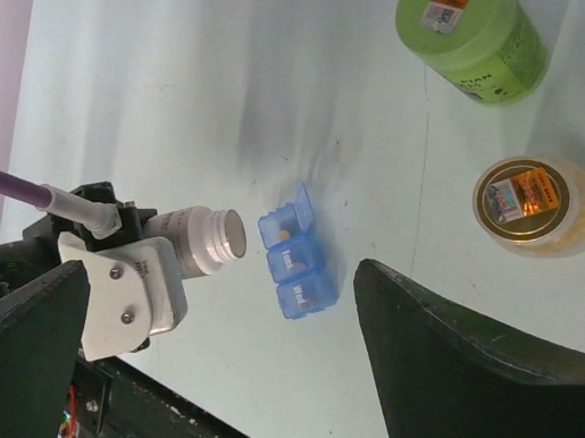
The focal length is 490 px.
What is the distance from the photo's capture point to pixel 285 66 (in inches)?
16.80

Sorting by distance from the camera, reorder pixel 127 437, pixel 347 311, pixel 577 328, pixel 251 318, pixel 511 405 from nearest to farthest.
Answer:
pixel 511 405, pixel 577 328, pixel 347 311, pixel 251 318, pixel 127 437

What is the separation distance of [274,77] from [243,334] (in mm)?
229

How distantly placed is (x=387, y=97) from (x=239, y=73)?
0.508 feet

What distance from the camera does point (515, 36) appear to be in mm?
255

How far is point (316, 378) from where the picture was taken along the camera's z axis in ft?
1.279

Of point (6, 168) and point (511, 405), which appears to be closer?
point (511, 405)

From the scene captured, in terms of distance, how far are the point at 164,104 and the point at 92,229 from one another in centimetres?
35.2

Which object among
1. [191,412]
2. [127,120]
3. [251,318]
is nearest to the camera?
[251,318]

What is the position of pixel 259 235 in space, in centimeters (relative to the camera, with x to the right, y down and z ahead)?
(-3.0, 1.5, 43.3)

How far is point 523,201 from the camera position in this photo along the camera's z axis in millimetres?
227

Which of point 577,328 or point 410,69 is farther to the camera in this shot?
point 410,69

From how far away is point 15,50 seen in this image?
2.456 feet

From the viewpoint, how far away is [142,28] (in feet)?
1.802

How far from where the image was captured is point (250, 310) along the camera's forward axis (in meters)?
0.432

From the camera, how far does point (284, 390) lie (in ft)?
1.331

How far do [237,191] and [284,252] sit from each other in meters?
0.093

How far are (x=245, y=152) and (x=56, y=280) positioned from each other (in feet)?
1.119

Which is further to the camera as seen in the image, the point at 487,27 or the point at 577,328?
the point at 577,328

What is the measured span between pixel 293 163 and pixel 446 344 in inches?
12.98

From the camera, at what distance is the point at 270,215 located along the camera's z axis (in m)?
0.398

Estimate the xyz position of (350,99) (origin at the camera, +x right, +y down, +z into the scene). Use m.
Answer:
(0.043, -0.093, 0.389)

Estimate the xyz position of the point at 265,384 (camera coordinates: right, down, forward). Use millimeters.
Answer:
(-24, 140, 417)
